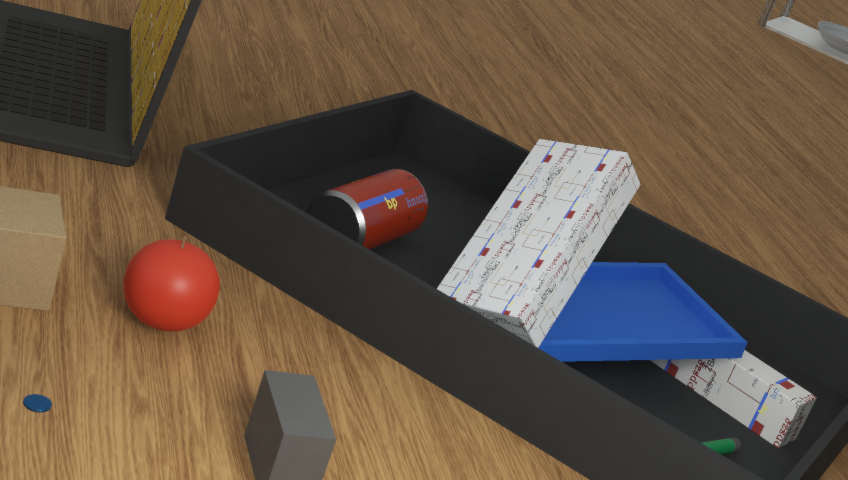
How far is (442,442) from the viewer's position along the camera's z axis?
1.133 metres

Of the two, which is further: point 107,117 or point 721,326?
point 107,117

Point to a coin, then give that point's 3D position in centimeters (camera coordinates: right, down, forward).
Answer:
(37, 403), at (-27.1, 11.5, 100.9)

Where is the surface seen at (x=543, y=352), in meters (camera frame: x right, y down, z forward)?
(0.096, 0.090, 1.156)

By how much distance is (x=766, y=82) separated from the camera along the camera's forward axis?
8.129ft

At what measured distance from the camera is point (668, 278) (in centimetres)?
139.7

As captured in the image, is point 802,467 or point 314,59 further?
point 314,59

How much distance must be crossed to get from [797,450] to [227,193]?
564 millimetres

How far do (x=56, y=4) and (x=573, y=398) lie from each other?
91.0cm

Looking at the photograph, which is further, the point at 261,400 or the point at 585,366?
the point at 585,366

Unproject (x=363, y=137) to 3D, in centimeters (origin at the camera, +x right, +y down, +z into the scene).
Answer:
(-6.6, -11.1, 156.2)

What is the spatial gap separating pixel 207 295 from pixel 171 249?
46 mm

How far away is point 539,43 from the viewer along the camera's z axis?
224.7cm

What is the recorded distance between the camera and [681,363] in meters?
1.347

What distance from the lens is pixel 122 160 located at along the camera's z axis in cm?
138.8

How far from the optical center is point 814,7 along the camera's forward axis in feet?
10.558

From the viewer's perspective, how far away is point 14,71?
1483 mm

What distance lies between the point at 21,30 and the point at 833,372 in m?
0.940

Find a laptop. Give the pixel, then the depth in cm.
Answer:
[87,78], 152.5 cm
